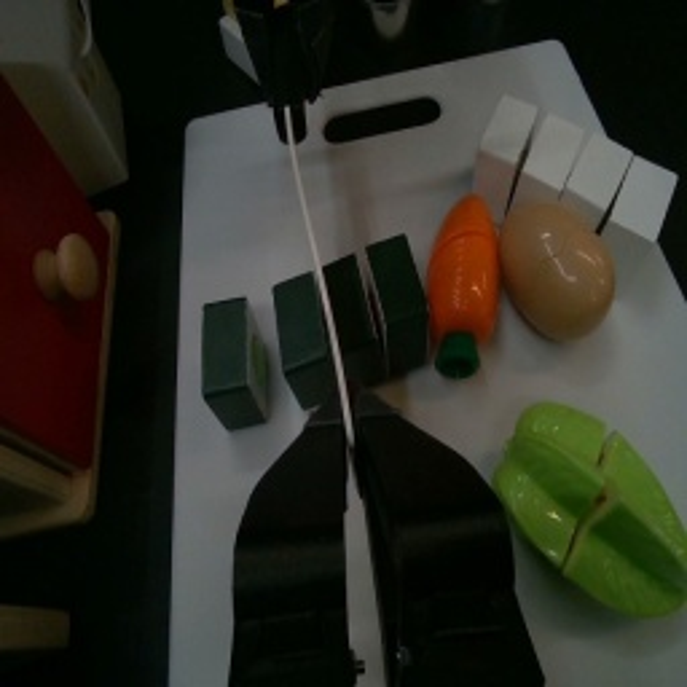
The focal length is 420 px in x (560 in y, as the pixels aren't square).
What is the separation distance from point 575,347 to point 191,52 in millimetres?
328

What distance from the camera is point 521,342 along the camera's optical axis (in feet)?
0.75

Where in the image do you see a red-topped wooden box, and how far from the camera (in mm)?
[49,229], 212 mm

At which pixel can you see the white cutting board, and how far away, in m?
(232, 513), 0.211 m

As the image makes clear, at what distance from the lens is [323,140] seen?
29.4cm

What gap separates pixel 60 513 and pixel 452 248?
0.22m

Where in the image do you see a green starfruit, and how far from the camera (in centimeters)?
(597, 503), 16.0 centimeters

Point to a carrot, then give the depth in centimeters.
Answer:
(462, 272), 21.1 centimeters

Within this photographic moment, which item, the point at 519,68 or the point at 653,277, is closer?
the point at 653,277

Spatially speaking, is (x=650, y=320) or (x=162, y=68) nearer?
(x=650, y=320)

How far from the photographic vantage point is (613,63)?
0.985ft

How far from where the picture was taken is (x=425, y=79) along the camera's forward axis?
1.002 feet

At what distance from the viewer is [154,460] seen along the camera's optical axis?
0.735ft

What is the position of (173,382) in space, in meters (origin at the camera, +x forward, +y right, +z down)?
(0.239, -0.098, 0.016)

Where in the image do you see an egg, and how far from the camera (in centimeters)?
[559,272], 20.2 centimeters

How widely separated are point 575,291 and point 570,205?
40 mm

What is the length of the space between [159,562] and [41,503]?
6.1cm

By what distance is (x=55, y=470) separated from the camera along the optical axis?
0.20m

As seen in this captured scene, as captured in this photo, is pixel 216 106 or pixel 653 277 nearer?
pixel 653 277

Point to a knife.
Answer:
(312, 240)

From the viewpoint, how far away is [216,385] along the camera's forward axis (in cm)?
19.2

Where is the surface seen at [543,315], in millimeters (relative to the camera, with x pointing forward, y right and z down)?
(210, 100, -11)

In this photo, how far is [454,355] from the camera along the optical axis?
0.20 m
